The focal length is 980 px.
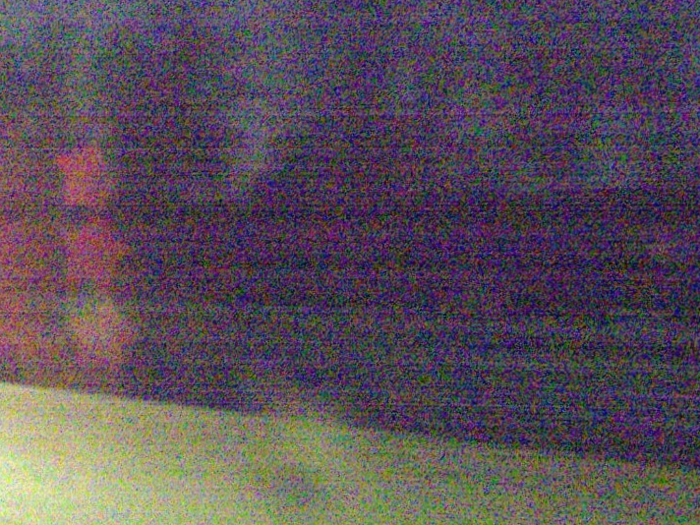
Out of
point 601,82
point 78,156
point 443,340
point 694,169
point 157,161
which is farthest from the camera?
point 78,156

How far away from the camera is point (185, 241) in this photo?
46141 mm

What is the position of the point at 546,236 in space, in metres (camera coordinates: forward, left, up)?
(37.86, -6.85, 0.96)

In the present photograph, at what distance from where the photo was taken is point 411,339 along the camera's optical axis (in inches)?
1291

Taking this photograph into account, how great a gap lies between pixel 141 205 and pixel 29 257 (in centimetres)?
804

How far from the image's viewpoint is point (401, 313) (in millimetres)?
36067

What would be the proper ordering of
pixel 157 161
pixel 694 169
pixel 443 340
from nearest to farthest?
pixel 443 340 < pixel 694 169 < pixel 157 161

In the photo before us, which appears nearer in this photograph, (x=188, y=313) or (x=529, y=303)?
(x=529, y=303)

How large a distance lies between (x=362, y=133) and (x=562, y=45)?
8.15 metres

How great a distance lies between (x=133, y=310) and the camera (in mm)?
38415

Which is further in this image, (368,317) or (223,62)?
(223,62)

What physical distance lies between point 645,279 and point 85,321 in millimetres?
21387

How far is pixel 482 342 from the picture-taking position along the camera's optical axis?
32.1 meters

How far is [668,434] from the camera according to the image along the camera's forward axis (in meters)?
12.9

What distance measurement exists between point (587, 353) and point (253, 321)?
11339mm

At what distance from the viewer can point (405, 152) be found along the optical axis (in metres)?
41.2

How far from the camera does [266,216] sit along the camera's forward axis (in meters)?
45.9

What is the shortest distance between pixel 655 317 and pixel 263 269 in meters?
15.3

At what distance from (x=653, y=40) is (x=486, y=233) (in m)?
9.10

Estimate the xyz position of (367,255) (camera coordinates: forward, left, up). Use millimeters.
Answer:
(40358, -540, 289)

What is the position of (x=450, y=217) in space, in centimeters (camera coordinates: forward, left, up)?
(4077, -381, 175)

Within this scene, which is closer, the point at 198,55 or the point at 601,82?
the point at 601,82

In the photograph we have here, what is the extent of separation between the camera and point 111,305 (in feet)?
141
